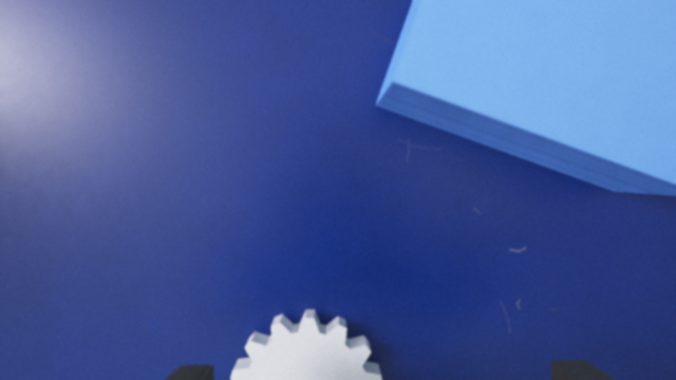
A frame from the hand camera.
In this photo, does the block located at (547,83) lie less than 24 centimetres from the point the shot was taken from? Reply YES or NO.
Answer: YES.
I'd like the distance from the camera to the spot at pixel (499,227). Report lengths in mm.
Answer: 148 millimetres.
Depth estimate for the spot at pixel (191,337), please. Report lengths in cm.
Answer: 14.7 centimetres.
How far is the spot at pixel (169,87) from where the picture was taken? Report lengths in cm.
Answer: 14.4 centimetres.
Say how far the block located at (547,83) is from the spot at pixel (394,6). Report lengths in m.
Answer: 0.060 metres.
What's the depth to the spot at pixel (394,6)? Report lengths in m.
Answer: 0.144 metres.
